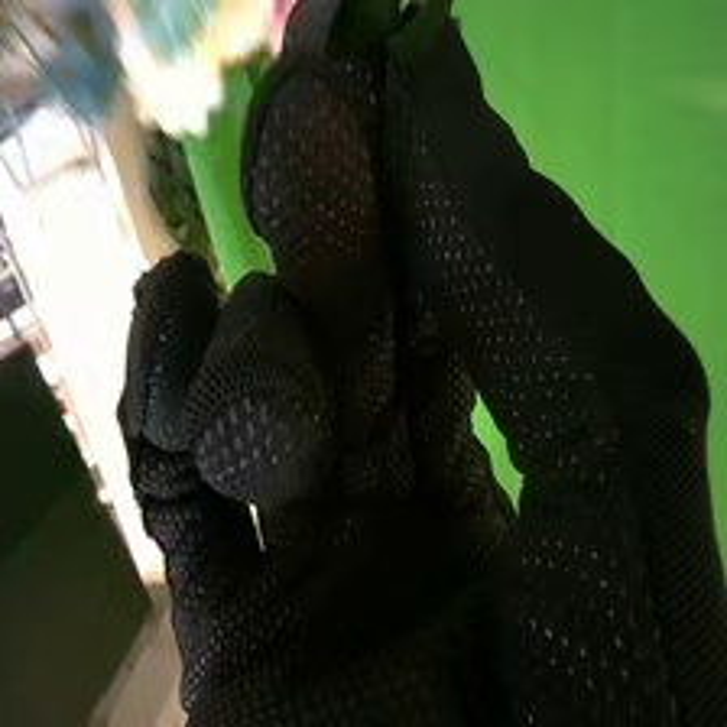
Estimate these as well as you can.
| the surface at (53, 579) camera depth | 0.581 m |
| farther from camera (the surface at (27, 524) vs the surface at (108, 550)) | the surface at (108, 550) |
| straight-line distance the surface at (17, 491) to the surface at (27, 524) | 0.031 m |
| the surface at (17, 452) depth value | 0.561 m |
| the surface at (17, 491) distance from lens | 0.555 m |
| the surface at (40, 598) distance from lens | 0.563 m |
